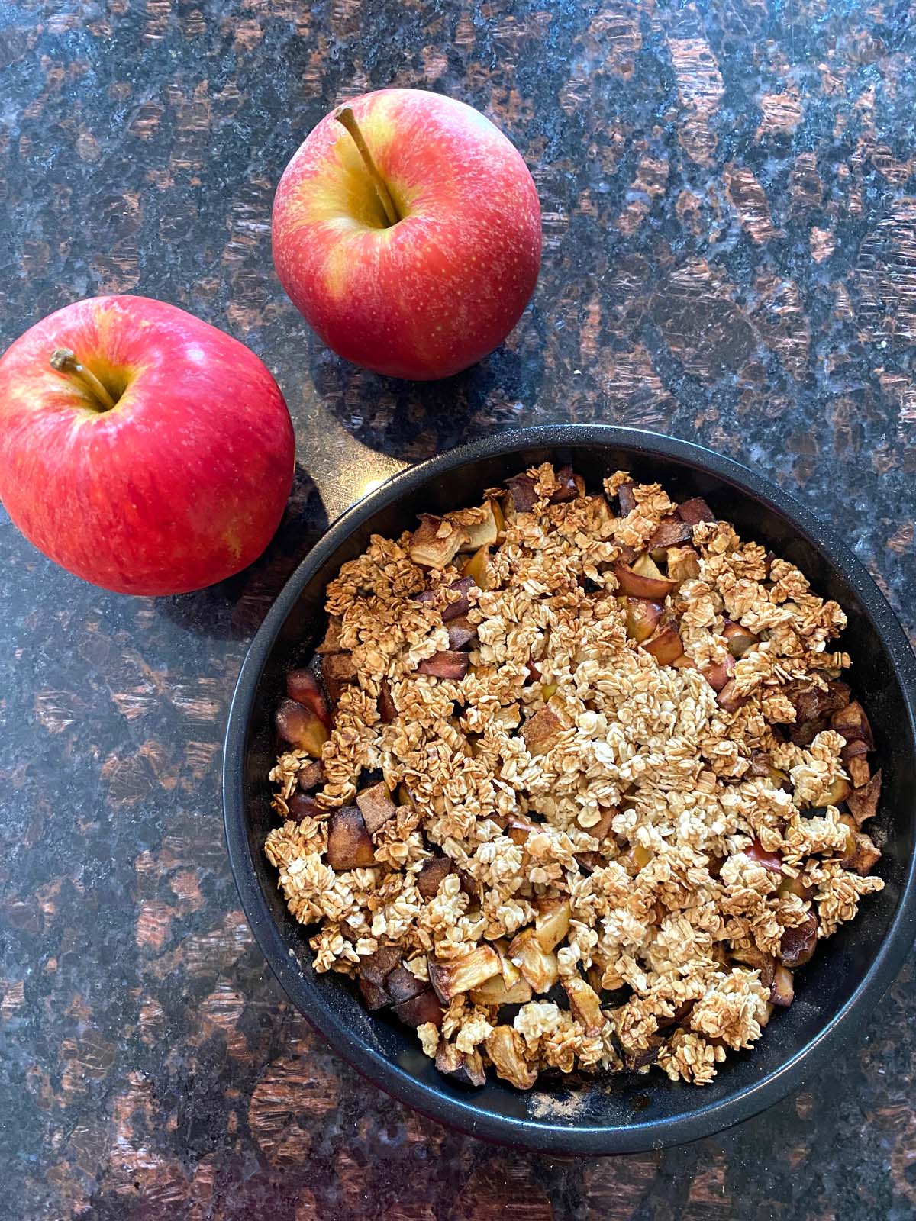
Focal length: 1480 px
width across the second red apple at (x=407, y=233) (mm): 74
the apple stem at (x=368, y=162) overall length (mm): 32
